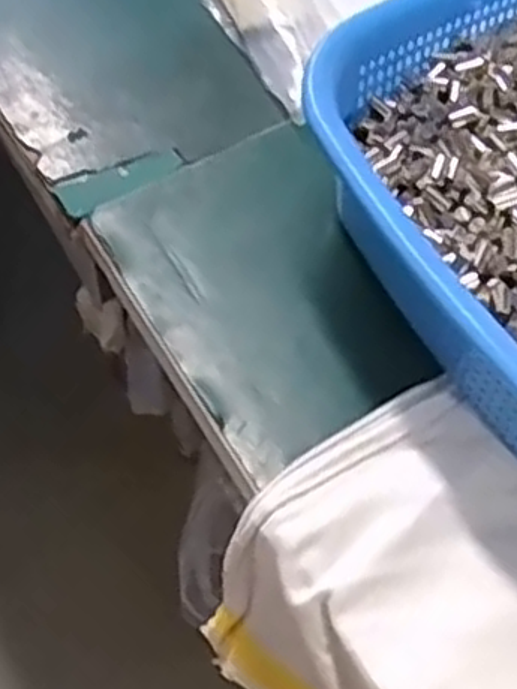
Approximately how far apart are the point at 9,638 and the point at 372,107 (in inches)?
42.76

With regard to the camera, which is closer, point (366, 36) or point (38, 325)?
point (366, 36)

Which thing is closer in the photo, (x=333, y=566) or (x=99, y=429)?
(x=333, y=566)

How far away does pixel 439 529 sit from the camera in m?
0.346

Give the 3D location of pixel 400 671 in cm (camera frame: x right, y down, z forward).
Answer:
(4.6, 10.7, 32.5)

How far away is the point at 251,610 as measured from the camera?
407 mm

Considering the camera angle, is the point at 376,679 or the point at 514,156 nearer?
the point at 376,679

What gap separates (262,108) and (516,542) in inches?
8.72

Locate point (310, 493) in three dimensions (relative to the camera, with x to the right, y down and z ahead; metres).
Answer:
(0.018, 0.053, 0.348)

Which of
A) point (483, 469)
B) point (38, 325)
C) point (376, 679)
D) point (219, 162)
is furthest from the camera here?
point (38, 325)

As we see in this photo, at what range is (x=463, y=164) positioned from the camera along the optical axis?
364mm

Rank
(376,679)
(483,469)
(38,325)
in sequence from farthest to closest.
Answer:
(38,325) > (483,469) > (376,679)

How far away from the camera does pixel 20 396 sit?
1.225 meters

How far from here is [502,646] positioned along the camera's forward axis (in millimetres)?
330

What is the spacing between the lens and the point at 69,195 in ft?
1.377

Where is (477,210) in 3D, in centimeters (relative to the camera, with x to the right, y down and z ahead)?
(7.8, -4.8, 35.4)

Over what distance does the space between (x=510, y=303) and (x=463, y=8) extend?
13.7 cm

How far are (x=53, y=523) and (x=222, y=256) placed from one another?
3.114ft

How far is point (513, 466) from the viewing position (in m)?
0.360

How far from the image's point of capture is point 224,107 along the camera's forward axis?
44.9 centimetres

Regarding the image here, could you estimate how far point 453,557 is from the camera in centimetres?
34.2

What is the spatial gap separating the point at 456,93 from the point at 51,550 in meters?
1.030

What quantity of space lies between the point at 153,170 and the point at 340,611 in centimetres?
20.7
